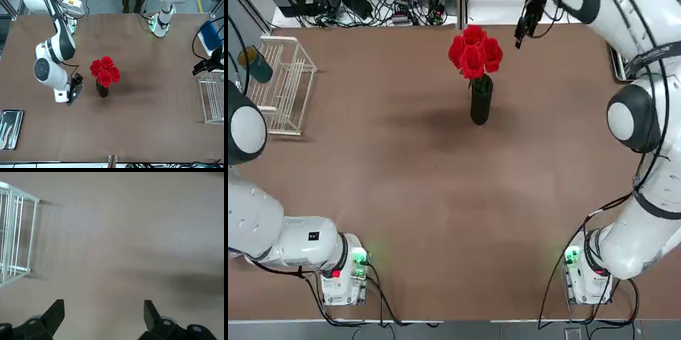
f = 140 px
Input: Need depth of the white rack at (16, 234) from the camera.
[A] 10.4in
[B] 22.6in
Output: [B]
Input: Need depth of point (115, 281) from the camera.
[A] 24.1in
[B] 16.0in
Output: [A]
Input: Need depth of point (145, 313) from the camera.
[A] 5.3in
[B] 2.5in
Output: [A]
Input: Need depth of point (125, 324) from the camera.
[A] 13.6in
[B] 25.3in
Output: [B]
